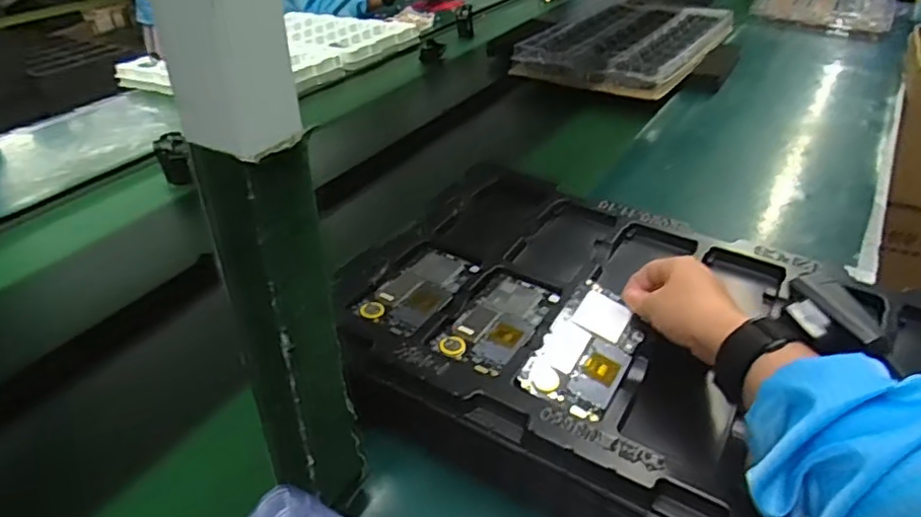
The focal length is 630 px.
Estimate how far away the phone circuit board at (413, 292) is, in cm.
57.9
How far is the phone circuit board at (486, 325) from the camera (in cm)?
54.8
